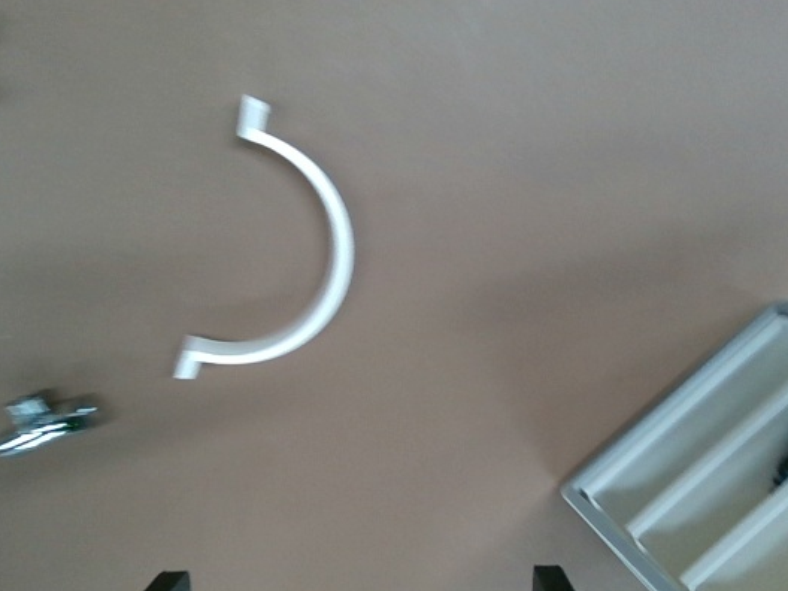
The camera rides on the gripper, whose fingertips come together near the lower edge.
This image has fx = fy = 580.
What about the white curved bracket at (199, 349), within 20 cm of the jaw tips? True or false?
False

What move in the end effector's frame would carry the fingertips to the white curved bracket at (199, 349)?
Left by 13.4 cm, up by 5.0 cm and forward by 25.2 cm

